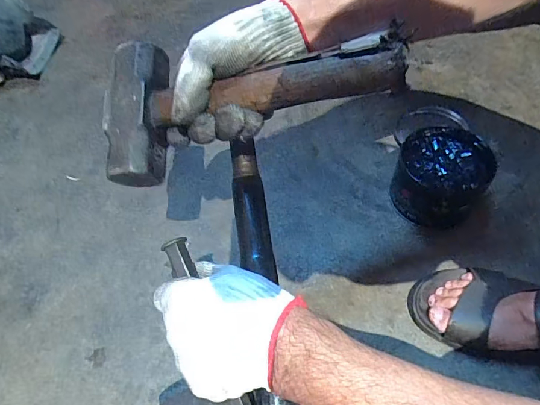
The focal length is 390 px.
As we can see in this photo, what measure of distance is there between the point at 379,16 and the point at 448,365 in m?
0.400

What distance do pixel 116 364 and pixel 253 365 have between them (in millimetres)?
291

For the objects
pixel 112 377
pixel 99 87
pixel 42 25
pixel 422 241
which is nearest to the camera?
pixel 112 377

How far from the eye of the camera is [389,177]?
0.644 meters

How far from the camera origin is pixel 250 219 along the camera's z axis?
36.0cm

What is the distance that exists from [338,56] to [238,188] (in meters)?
0.152

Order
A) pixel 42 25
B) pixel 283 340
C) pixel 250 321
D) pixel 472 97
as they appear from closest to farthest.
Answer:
pixel 283 340
pixel 250 321
pixel 472 97
pixel 42 25

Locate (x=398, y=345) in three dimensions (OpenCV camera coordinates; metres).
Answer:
(0.161, 0.179, 0.484)

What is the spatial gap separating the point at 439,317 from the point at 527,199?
0.905 ft

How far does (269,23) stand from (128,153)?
0.156 m

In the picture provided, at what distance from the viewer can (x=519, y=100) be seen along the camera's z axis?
28.86 inches

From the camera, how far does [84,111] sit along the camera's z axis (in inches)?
31.86

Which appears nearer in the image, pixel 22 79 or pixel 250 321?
pixel 250 321

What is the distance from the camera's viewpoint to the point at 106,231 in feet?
2.053

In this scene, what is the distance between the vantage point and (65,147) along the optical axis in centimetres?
74.9

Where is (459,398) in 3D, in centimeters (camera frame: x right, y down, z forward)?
(9.9, 10.2, 20.1)

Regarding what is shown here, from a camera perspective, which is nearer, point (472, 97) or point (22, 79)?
point (472, 97)

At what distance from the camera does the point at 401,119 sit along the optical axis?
2.307ft

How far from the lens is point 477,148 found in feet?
1.831

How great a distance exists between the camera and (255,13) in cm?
28.8

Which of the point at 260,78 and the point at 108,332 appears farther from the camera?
the point at 108,332

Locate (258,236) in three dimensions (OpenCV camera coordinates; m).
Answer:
(-0.010, 0.031, 0.355)

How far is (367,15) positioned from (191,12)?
84.0 centimetres
